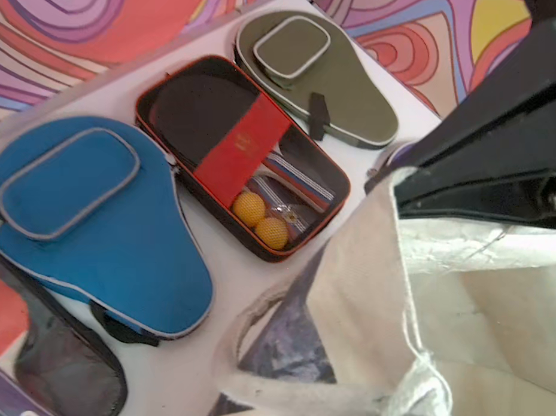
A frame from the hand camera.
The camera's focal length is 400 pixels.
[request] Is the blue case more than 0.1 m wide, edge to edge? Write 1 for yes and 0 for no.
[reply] 1
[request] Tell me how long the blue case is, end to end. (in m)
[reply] 0.277 m
